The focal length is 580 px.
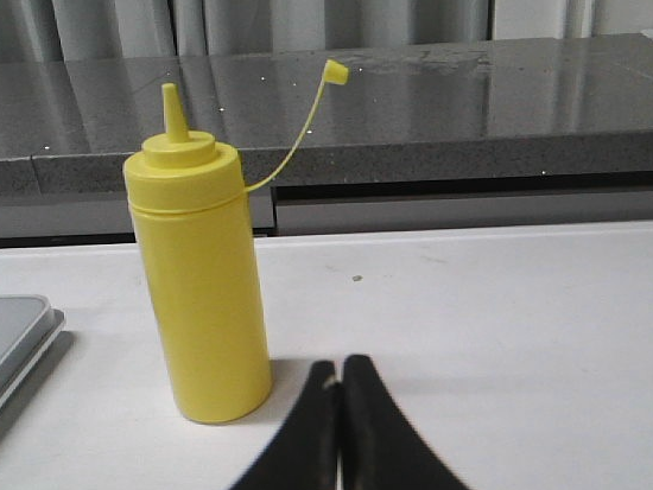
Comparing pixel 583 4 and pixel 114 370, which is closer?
pixel 114 370

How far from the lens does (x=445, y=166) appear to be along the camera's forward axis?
55.6 cm

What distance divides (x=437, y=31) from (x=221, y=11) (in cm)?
41.1

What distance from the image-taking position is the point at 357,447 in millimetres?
82

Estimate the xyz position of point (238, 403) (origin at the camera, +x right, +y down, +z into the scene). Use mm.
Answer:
(-54, 98, 362)

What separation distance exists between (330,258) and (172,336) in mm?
240

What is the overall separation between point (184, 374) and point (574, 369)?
25.3 centimetres

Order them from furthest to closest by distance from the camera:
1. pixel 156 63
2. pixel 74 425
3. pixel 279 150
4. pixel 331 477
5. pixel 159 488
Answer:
pixel 156 63
pixel 279 150
pixel 74 425
pixel 159 488
pixel 331 477

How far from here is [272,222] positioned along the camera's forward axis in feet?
2.015

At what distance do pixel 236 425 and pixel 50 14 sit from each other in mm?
1037

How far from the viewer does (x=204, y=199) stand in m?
0.300

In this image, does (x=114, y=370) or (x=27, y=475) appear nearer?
(x=27, y=475)

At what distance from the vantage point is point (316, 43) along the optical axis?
111.6cm

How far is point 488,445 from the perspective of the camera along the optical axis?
337mm

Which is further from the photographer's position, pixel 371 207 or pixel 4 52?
pixel 4 52

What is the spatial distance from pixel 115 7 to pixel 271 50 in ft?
0.965

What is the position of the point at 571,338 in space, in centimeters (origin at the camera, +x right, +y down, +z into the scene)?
(17.7, 6.7, 42.0)

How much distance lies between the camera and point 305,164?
0.564 meters

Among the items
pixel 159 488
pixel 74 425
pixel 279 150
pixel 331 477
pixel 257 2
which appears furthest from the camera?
pixel 257 2

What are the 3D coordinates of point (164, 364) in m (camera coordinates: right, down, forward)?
(-0.117, 0.086, 0.426)

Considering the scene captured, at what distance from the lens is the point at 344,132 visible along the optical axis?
0.596m

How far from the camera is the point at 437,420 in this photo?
0.357 m

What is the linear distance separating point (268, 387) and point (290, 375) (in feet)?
0.077
